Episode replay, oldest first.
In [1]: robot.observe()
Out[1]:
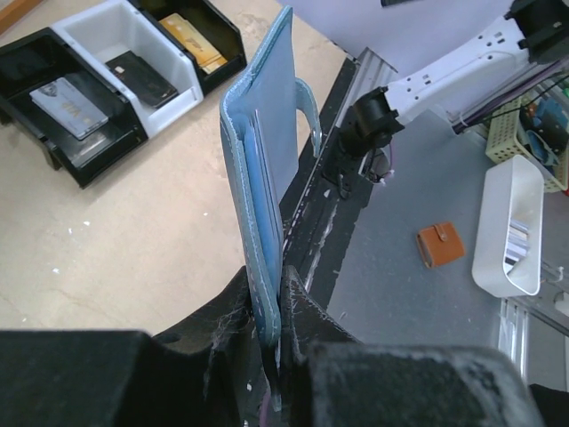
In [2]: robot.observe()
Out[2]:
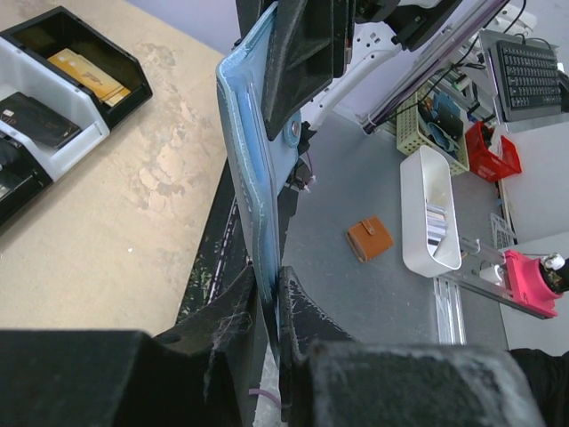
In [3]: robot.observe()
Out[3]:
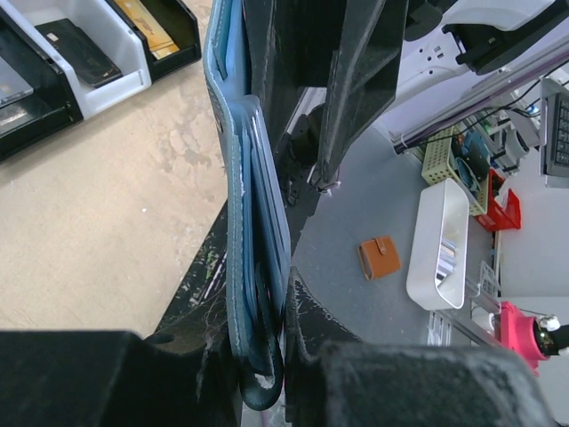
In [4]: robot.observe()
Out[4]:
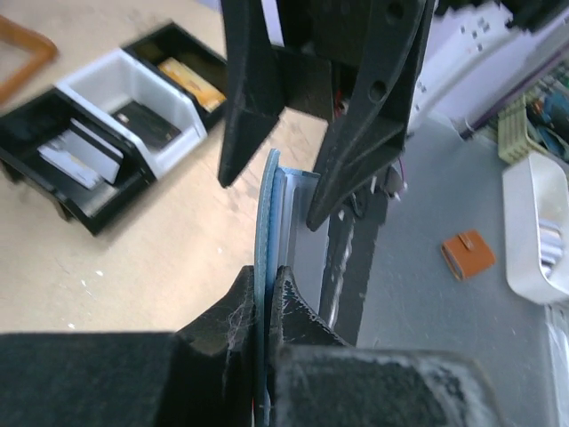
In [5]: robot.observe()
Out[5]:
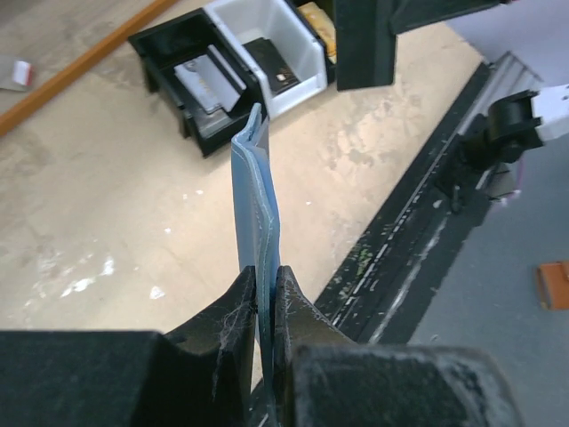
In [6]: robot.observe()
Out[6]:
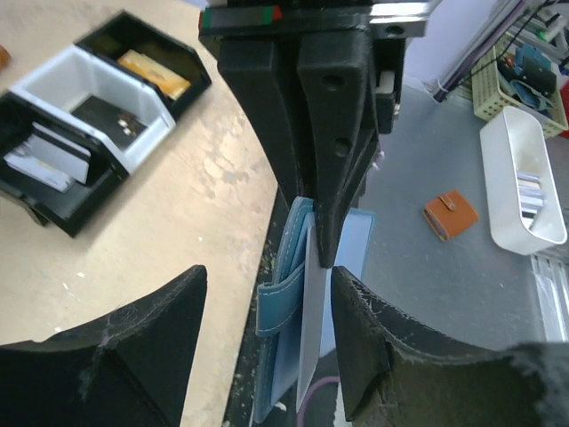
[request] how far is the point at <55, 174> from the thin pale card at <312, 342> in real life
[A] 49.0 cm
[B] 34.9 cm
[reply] A
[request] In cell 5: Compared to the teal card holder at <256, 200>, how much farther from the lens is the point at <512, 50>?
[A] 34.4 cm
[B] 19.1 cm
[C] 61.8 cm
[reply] C
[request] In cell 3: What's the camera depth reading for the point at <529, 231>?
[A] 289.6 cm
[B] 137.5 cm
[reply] A
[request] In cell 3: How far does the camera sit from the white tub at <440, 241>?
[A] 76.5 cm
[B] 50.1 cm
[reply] A
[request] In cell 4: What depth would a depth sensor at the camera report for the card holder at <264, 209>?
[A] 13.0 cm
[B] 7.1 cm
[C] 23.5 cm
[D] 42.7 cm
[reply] A
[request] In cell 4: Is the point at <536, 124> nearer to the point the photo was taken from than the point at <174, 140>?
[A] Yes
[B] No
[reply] B
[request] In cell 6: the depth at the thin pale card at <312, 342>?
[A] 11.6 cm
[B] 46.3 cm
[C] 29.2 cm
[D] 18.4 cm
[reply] D
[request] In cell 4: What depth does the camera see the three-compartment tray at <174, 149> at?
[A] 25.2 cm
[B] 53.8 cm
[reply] B
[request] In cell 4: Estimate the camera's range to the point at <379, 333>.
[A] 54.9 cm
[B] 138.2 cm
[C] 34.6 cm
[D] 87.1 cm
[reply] A
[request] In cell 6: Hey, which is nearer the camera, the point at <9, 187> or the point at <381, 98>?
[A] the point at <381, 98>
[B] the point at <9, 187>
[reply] A
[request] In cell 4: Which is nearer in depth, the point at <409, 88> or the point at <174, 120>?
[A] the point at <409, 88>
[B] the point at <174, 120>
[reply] A
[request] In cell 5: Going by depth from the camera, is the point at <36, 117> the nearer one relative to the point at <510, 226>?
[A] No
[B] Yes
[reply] B
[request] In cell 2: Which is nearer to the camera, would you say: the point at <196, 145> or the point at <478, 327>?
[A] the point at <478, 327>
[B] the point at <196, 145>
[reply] B
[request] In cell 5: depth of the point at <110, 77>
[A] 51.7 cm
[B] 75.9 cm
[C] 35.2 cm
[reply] A
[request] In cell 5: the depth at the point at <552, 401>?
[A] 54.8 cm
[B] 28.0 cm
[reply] A
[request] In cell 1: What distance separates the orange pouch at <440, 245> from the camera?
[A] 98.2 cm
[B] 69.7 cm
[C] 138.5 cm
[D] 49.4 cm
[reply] B
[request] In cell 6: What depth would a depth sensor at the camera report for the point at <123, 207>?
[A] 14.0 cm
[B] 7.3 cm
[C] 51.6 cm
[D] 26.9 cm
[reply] C
